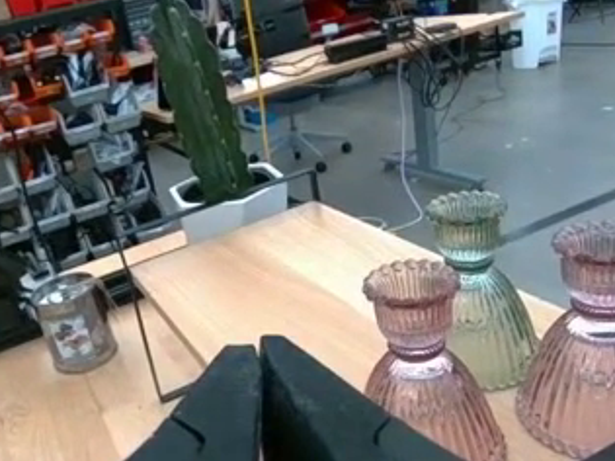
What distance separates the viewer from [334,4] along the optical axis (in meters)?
3.82

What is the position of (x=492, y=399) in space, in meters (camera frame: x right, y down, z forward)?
(0.092, 0.086, 0.340)

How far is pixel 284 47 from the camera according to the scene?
320.5cm

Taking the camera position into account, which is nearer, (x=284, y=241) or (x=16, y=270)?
(x=284, y=241)

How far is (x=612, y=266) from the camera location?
0.911 ft

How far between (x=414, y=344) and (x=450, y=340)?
79 millimetres

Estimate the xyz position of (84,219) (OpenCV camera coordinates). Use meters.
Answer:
(-0.823, -0.042, 2.267)

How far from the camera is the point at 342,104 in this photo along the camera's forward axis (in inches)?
193.17

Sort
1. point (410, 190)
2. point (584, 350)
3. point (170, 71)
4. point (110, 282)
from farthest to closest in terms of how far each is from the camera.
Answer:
point (410, 190) → point (110, 282) → point (170, 71) → point (584, 350)

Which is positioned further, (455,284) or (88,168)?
(88,168)

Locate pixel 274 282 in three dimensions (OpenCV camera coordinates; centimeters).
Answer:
(-2.7, 4.0, 49.0)

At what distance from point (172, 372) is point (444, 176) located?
105.95 inches

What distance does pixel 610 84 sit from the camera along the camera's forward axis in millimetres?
4268

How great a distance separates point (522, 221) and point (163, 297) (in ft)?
8.03

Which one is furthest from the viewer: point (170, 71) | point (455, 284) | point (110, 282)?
point (110, 282)

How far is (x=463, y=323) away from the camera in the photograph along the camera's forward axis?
0.35 metres

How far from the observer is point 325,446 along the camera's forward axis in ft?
0.23

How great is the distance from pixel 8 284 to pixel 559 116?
3676 millimetres

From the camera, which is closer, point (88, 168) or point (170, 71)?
point (170, 71)

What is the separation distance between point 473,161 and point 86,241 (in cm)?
204.8

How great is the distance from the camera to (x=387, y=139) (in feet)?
12.82

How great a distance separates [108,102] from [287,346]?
2.32 m

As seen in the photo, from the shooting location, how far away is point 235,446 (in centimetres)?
6.6
